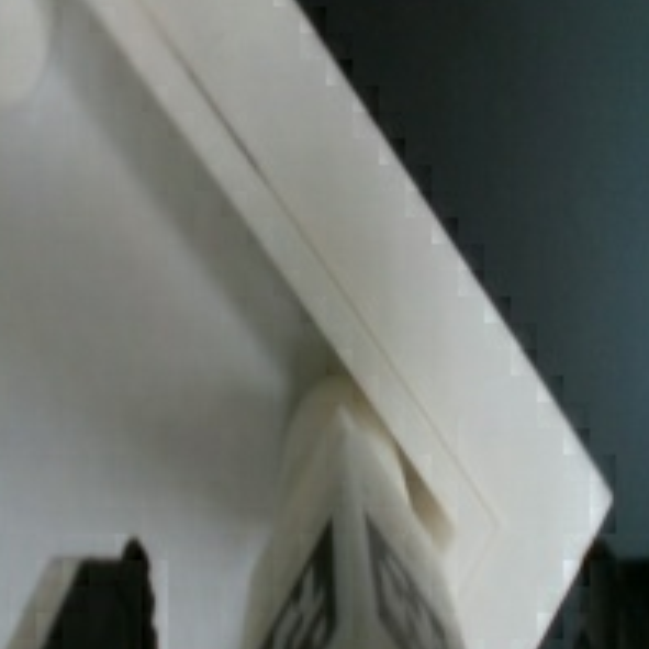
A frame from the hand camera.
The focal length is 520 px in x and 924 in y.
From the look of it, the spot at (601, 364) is 5.9 in from the camera.
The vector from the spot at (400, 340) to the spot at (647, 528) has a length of 3.7 in.
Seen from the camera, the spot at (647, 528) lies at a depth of 6.2 in.
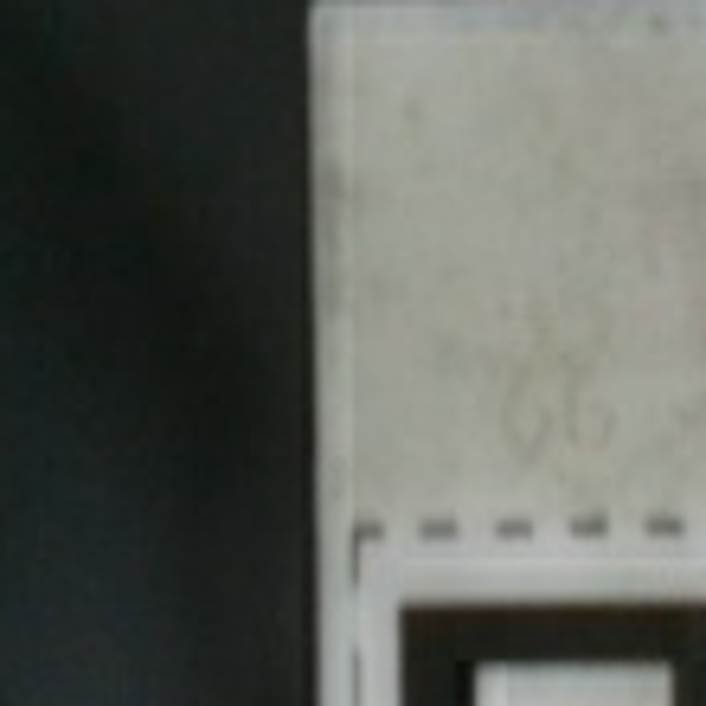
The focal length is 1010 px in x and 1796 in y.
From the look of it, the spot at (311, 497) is 4.5 in from the camera.
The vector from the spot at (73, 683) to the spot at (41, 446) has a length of 0.6 in.
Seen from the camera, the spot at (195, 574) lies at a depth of 4.6 in.
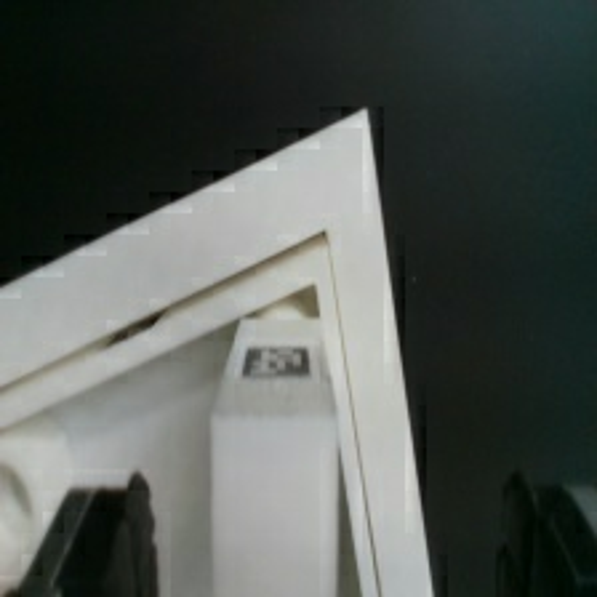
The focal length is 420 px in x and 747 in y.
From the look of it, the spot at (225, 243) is 6.3 in from the camera.
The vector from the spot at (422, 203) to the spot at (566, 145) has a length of 2.5 in.
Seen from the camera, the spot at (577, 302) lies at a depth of 7.5 in.
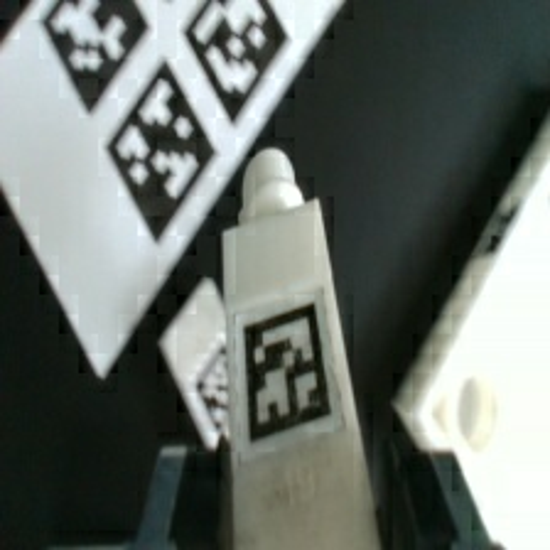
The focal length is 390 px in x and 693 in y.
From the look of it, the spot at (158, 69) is 9.4 in from the camera.
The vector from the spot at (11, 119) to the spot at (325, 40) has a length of 7.6 in.
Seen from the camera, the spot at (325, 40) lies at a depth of 9.7 in.
